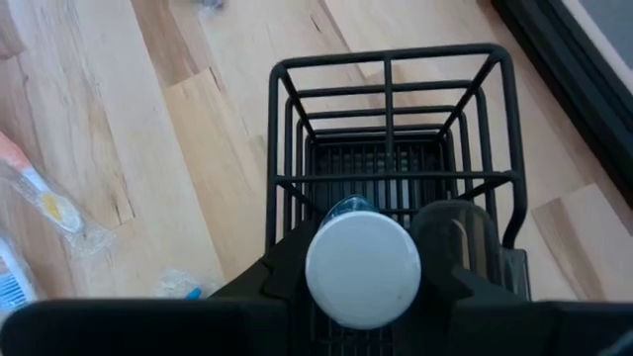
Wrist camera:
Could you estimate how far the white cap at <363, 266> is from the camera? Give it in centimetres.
6.3
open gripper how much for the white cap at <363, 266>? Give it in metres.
0.023
